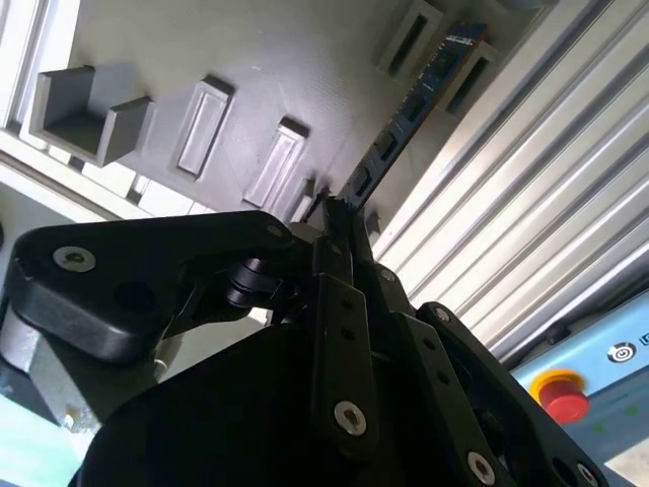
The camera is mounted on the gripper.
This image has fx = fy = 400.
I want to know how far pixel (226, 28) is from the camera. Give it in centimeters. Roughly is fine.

21 centimeters

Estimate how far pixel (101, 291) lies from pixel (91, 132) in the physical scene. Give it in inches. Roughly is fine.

8 inches

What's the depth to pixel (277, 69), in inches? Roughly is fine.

9 inches

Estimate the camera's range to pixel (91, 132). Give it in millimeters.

222 millimeters

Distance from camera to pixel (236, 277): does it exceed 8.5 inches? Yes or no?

no

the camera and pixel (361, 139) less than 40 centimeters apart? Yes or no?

yes

